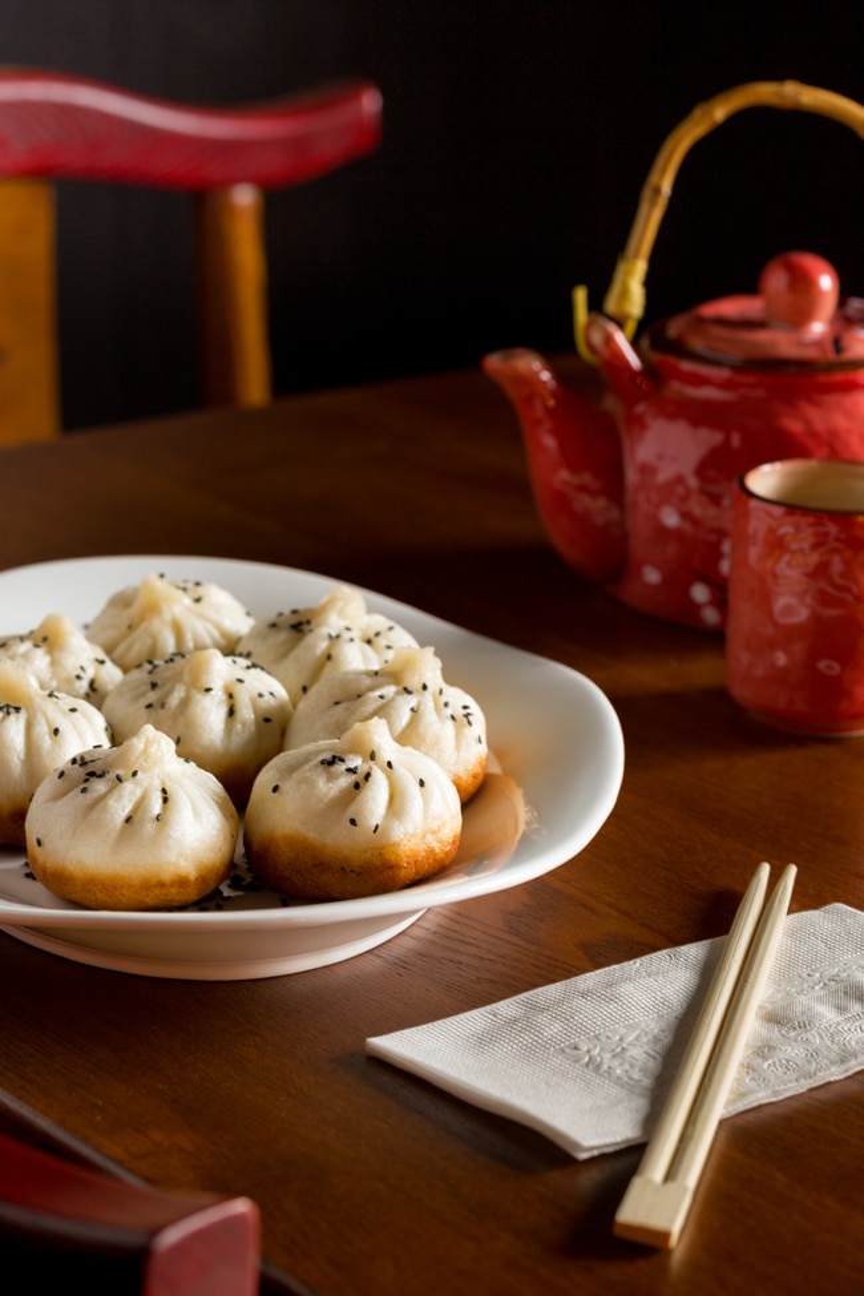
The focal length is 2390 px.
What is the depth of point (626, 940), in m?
0.66
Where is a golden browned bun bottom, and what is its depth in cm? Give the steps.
Location: (342, 869)
Endpoints: (251, 867), (451, 859)
Size in pixels = sqrt((451 - 251)^2 + (867 - 859)^2) = 200 px
Actual size: about 5.5 cm
Distance from the camera = focal length * actual size / size in pixels = 2390 * 5.5 / 200 = 65.7 cm
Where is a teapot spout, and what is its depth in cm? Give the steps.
Location: (569, 461)
Endpoints: (521, 347), (614, 576)
Size in pixels = sqrt((614 - 521)^2 + (576 - 347)^2) = 247 px
Actual size: about 9.2 cm
Distance from the camera = focal length * actual size / size in pixels = 2390 * 9.2 / 247 = 89.0 cm
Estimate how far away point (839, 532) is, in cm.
76.5
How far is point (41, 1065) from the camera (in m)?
0.61
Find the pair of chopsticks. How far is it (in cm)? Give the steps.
Location: (705, 1070)
Endpoints: (644, 1240), (790, 865)
Size in pixels = sqrt((790 - 644)^2 + (1240 - 865)^2) = 402 px
Actual size: about 10.0 cm
Distance from the camera = focal length * actual size / size in pixels = 2390 * 10.0 / 402 = 59.5 cm
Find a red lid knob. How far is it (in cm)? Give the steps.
Location: (799, 291)
Endpoints: (762, 271), (835, 310)
Size in pixels = sqrt((835 - 762)^2 + (310 - 271)^2) = 83 px
Actual size: about 2.9 cm
Distance from the camera = focal length * actual size / size in pixels = 2390 * 2.9 / 83 = 83.5 cm
